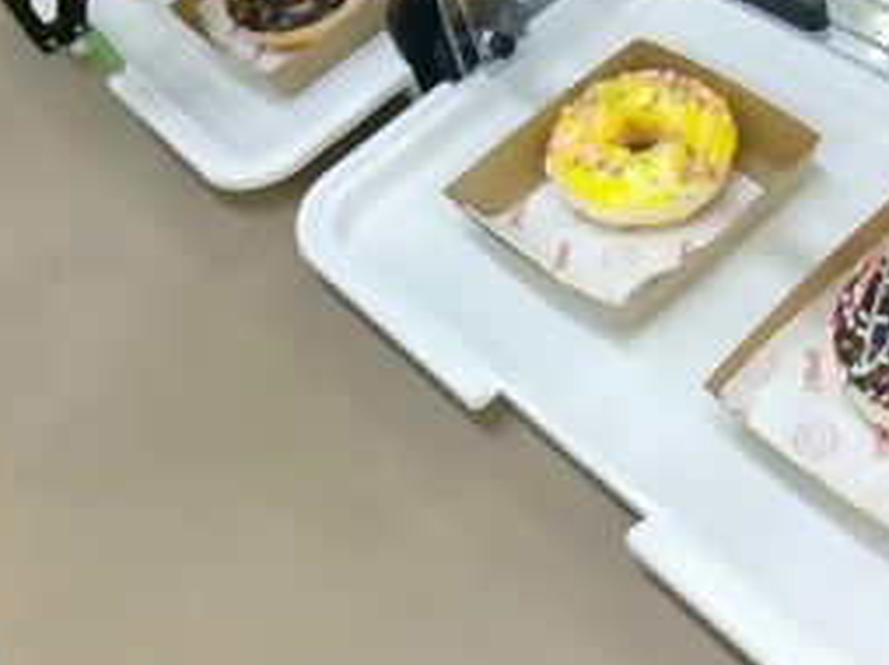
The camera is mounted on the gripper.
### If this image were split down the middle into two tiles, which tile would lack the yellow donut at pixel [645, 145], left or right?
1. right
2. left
2

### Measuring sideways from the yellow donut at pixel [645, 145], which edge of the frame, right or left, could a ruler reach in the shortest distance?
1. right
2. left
1

